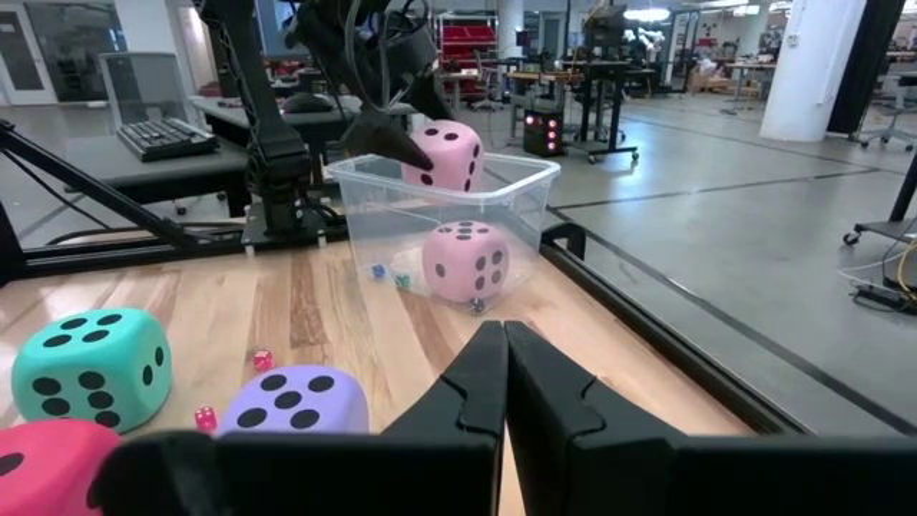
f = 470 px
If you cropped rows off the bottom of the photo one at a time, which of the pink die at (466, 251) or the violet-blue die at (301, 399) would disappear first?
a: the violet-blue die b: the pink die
a: the violet-blue die

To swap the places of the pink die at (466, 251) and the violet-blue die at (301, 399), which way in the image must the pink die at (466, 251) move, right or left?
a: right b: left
b: left

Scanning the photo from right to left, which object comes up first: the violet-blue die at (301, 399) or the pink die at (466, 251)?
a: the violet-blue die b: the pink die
b: the pink die

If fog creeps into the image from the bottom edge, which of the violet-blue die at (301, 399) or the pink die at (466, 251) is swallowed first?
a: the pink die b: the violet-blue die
b: the violet-blue die

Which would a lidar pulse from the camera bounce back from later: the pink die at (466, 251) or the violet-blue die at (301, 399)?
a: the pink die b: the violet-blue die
a: the pink die

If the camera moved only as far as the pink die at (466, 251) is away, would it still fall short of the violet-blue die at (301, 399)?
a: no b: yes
a: no

